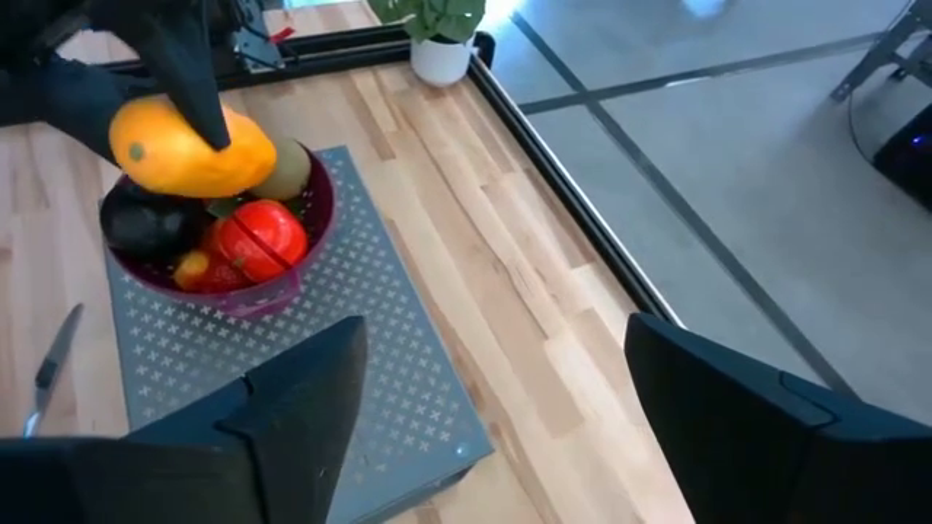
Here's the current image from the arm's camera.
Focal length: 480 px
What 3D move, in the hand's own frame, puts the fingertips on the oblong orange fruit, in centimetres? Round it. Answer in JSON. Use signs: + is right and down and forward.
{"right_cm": -15, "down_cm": -2, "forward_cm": 15}
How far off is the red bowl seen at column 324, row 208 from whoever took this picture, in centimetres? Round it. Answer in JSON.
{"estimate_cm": 36}
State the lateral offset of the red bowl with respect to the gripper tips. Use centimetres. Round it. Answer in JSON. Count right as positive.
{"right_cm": -12}
